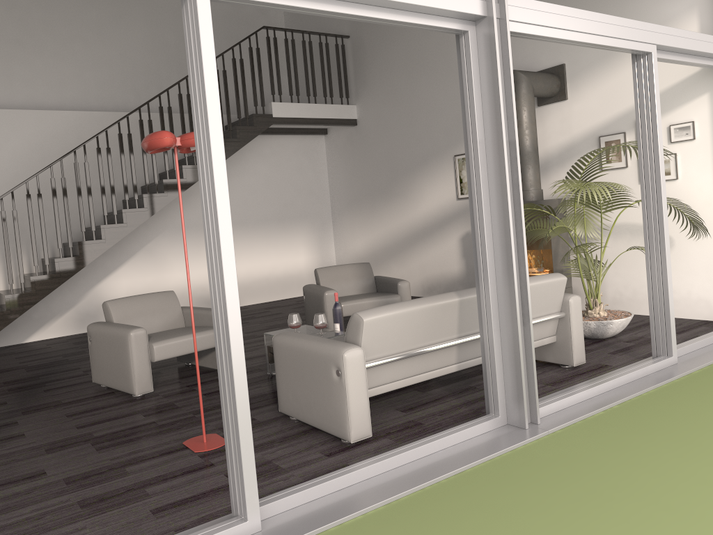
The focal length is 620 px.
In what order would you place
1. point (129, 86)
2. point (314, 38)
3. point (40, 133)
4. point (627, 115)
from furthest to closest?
point (314, 38), point (129, 86), point (40, 133), point (627, 115)

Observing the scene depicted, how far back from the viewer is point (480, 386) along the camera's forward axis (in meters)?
4.24

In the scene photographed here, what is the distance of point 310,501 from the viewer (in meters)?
2.68

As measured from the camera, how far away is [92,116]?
27.8 feet

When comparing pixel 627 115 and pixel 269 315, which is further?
pixel 269 315

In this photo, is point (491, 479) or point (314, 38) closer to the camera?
point (491, 479)

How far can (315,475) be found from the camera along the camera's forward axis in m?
3.00

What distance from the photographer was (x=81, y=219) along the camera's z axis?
7.45 meters

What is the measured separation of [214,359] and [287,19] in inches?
308

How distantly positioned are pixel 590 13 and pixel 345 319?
471 centimetres

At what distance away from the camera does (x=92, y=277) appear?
845 centimetres

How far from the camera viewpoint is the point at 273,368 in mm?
5117

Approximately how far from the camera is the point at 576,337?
14.5 feet

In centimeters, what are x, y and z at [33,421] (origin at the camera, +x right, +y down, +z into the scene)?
(-227, 125, 435)

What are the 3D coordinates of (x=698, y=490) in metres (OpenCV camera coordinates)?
(1.39, 1.00, 2.51)

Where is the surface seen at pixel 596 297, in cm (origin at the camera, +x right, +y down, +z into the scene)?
(210, 47, 540)

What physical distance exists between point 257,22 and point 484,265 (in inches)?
356

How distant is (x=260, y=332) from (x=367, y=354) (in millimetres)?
3914

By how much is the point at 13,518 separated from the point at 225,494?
0.96 metres

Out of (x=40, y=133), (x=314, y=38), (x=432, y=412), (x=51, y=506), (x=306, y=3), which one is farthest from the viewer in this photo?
(x=314, y=38)

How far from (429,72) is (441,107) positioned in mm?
547

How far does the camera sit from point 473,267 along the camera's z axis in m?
8.04

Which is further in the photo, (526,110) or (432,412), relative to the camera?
(526,110)
